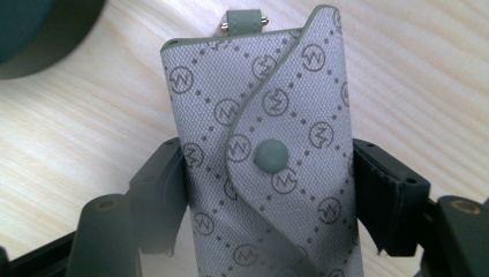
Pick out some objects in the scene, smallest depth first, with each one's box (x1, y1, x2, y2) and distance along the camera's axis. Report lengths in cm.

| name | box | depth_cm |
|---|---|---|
| dark round object | [255, 138, 288, 174] | 9.1 |
| dark round object | [0, 0, 105, 80] | 10.6 |

